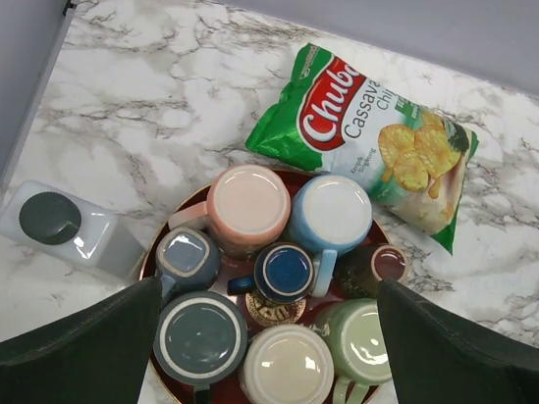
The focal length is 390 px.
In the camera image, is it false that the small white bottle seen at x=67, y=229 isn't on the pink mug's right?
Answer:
No.
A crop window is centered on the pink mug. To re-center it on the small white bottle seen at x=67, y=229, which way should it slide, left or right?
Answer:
Left.
